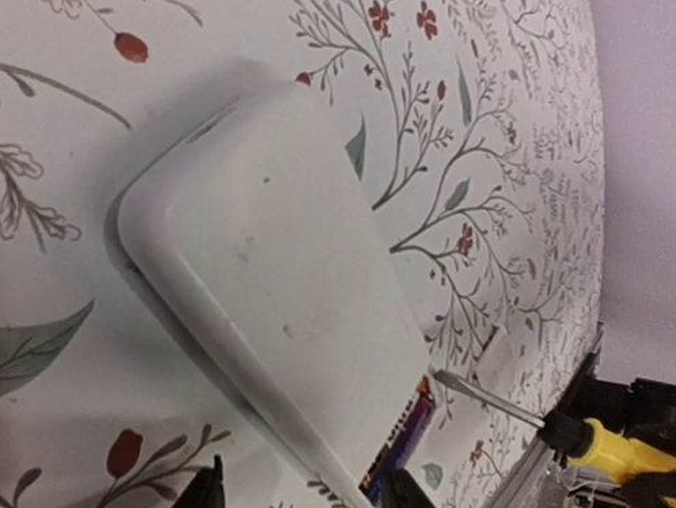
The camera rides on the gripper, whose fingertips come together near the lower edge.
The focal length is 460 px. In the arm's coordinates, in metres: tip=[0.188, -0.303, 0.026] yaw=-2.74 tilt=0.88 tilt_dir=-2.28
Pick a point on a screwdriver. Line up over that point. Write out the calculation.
Screwdriver: at (584, 442)
Going straight down, the gripper lands at: (234, 451)
Error right in the picture ≈ 0.099 m
Error up in the picture ≈ -0.020 m
Picture right, in the arm's axes = (cos(yaw), sin(yaw)) = (cos(-2.74), sin(-2.74)) = (-0.920, -0.391)
Picture up, in the arm's axes = (-sin(yaw), cos(yaw)) = (0.391, -0.920)
Move = error right · picture right + error up · picture up = 0.099 · (-0.920, -0.391) + (-0.020) · (0.391, -0.920) = (-0.099, -0.020) m
Target = tip + move = (0.188, -0.303) + (-0.099, -0.020) = (0.089, -0.323) m
Length of the move = √((-0.099)² + (-0.020)²) = 0.101 m
Lined up before moving (within 0.02 m)? 0.101 ≥ 0.02, so no
